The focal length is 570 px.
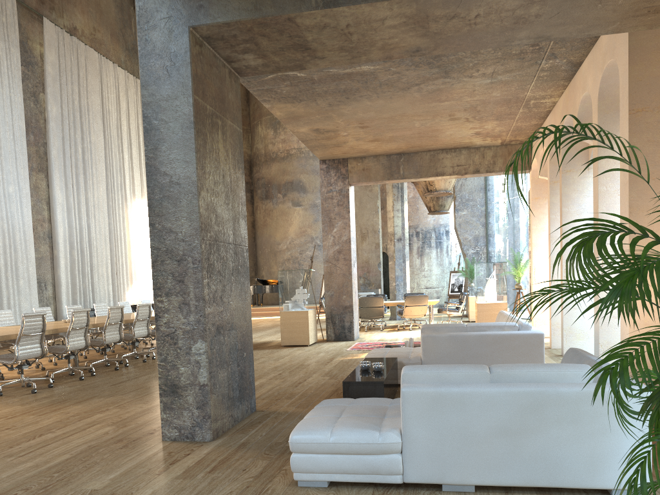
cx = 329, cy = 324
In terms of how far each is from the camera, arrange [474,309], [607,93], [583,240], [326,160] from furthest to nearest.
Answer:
1. [474,309]
2. [326,160]
3. [607,93]
4. [583,240]

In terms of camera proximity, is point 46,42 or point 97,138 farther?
point 97,138

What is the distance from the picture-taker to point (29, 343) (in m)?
7.32

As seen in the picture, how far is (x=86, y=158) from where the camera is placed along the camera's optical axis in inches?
662

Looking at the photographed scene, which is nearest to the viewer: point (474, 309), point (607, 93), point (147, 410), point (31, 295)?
point (147, 410)

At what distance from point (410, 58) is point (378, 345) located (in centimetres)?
562

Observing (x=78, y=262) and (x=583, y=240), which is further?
(x=78, y=262)

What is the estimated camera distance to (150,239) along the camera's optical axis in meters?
4.57

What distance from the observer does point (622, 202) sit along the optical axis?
566cm

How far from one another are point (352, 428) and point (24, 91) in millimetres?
15302

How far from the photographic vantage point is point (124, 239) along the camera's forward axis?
18780 mm

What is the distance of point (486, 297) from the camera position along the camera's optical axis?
28844 millimetres

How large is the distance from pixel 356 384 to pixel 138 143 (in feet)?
58.4

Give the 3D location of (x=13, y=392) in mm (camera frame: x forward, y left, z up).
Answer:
(7306, 4078, -887)

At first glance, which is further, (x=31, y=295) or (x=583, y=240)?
(x=31, y=295)

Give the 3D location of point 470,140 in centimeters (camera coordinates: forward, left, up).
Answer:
(1074, -266, 349)

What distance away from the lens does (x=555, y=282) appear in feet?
31.1

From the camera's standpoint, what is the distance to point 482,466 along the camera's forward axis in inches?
128

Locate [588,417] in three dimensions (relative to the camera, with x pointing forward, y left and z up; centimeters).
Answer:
(312, -143, -51)

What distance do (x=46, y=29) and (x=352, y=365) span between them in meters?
13.5

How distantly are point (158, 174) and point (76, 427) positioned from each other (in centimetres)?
250

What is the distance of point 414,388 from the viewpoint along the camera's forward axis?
3307mm

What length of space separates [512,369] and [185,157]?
2946 millimetres
